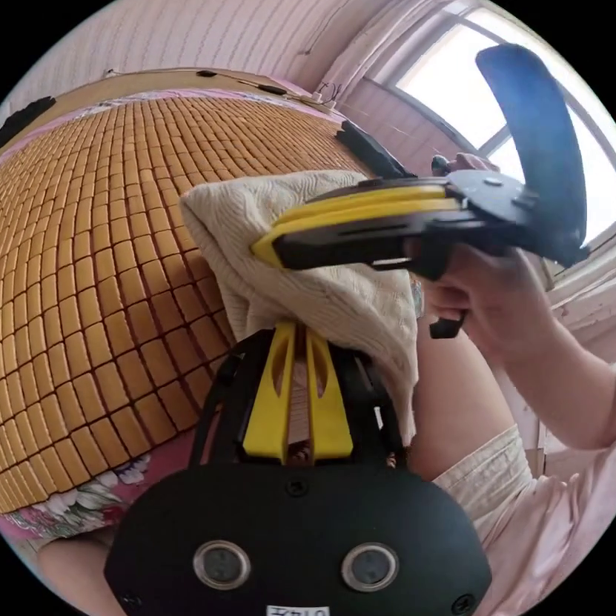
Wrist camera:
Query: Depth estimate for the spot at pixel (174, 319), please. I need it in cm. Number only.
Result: 16.5
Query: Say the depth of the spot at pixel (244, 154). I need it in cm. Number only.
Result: 32.8
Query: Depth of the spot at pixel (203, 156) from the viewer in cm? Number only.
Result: 28.3
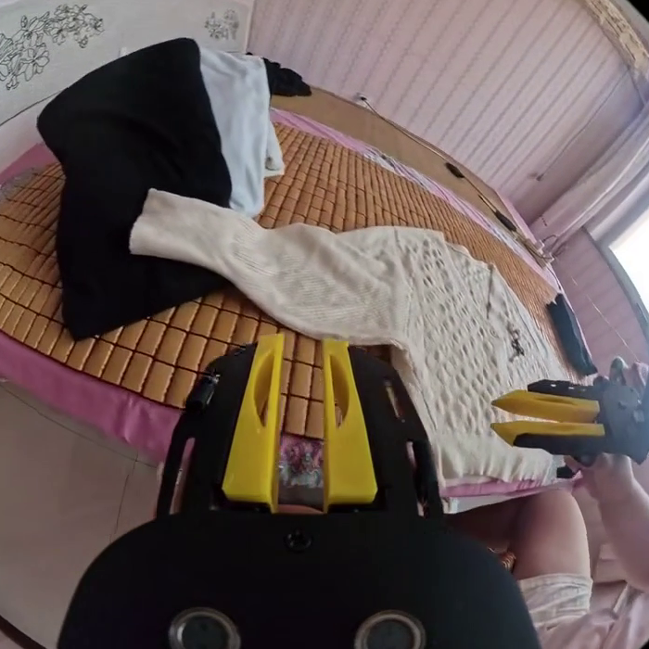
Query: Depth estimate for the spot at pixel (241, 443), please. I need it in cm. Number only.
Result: 6.9
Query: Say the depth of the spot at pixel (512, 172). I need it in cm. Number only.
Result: 153.5
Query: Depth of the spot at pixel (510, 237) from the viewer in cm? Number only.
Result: 104.9
